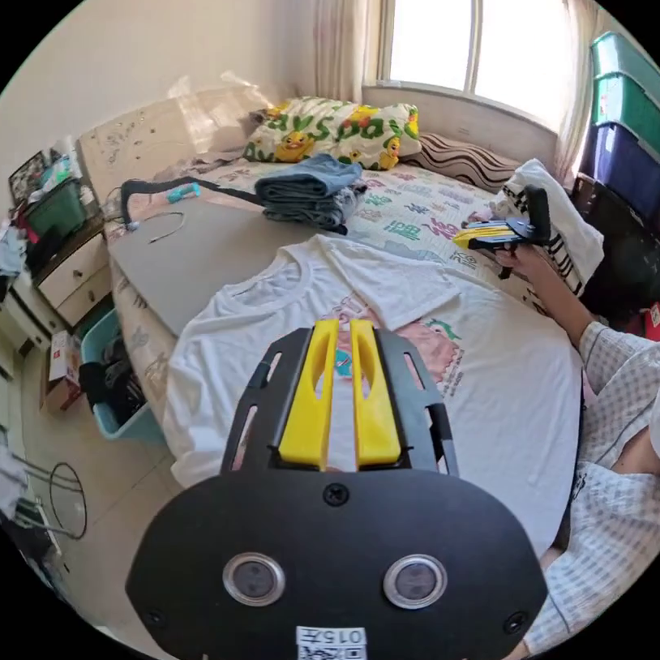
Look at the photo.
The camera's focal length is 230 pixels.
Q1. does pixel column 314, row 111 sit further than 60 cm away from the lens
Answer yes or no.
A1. yes

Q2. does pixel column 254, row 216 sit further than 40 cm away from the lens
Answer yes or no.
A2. yes

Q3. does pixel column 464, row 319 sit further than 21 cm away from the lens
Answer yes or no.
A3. yes

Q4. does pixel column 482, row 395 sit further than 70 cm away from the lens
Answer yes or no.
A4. no

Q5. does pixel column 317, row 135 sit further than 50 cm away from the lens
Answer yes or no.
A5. yes

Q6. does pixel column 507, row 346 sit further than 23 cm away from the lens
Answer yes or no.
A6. yes

